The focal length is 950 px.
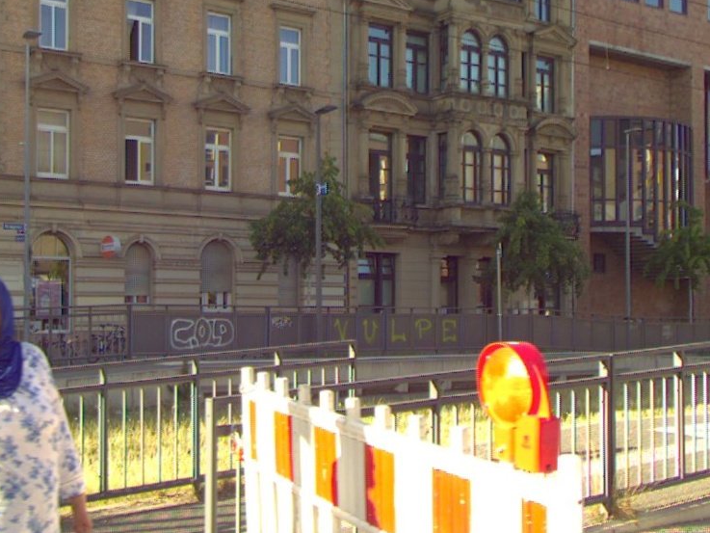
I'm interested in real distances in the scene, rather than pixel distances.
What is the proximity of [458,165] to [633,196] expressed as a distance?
14.1m

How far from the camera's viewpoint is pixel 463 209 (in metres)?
37.9

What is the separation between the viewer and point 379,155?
3823cm

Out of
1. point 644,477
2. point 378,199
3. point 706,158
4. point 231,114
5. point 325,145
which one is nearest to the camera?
point 644,477

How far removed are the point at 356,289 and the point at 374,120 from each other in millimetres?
6161

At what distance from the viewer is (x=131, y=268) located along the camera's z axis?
30.5m

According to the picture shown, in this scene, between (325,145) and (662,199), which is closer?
(325,145)

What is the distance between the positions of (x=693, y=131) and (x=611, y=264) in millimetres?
7961

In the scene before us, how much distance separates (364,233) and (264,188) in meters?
4.32

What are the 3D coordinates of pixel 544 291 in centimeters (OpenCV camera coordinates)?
(815, 106, 4331)

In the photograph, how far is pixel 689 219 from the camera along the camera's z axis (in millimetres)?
48750

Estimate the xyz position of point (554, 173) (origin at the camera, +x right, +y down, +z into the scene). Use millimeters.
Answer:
(8369, -3861, 42475)

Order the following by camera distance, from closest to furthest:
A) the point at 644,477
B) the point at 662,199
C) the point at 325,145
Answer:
the point at 644,477
the point at 325,145
the point at 662,199

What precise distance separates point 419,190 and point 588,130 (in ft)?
34.1

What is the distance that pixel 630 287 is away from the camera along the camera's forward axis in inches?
1870

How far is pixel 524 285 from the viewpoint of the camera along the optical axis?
1442 inches

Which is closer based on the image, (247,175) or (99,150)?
(99,150)

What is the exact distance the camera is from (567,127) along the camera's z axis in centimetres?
4242

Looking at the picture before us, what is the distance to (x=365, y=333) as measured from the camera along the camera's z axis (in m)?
19.3

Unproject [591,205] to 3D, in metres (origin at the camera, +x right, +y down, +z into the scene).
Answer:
(10.88, -2.72, 46.49)

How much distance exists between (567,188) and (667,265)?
5.16 metres

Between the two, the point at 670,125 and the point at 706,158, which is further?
the point at 706,158

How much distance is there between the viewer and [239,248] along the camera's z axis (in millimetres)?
32606
